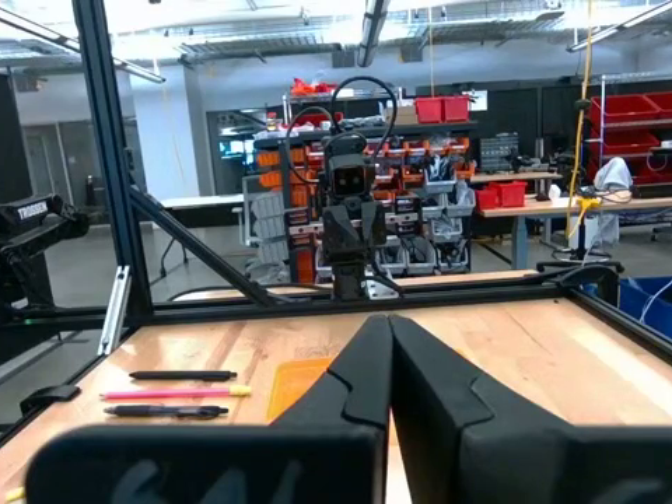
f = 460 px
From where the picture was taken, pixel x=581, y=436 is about 3.5 cm away.
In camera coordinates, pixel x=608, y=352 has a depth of 55.1 cm.
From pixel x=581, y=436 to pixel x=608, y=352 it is 61.5 cm.
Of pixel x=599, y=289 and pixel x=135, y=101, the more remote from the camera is pixel x=135, y=101.
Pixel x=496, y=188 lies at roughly 230.4 cm from the camera.
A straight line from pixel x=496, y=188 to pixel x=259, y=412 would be 209.1 cm long.
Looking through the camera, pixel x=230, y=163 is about 494.2 cm away.
